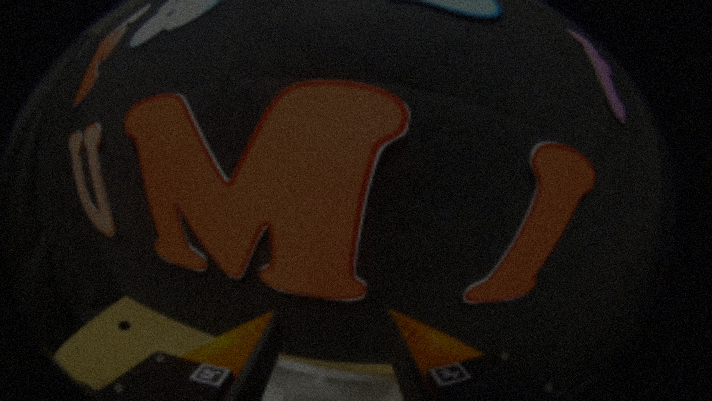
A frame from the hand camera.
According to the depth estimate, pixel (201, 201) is 0.223 m from the camera.
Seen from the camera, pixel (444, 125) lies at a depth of 0.189 m.
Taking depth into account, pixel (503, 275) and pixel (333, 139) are 0.290 m apart.
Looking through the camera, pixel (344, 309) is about 0.293 m away.
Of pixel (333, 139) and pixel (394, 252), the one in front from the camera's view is pixel (333, 139).
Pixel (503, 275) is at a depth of 0.256 m.
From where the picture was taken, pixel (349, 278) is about 0.261 m away.
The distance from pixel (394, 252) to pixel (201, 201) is 0.231 m.
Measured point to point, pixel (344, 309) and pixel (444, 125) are 0.288 m apart.
